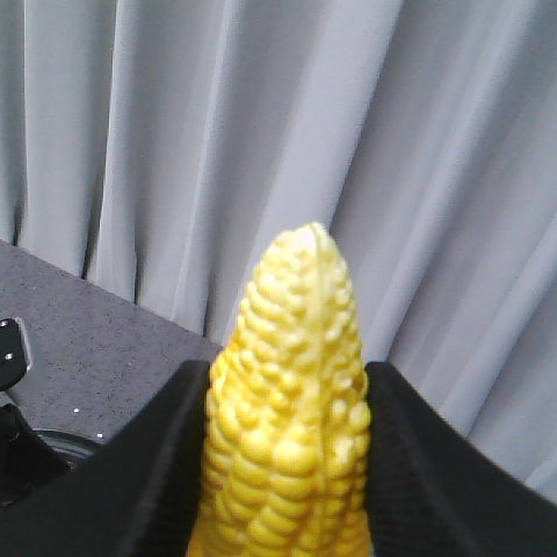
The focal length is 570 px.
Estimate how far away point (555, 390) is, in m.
0.67
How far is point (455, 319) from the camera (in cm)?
67.8
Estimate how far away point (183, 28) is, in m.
0.63
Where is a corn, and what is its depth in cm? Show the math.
Pixel: (287, 411)
Opposite edges: (209, 389), (366, 389)
Size in pixels = 366 - 209 = 157 px
Physical size: about 2.9 cm
Distance = focal length * physical size / size in pixels = 570 * 2.9 / 157 = 10.5 cm
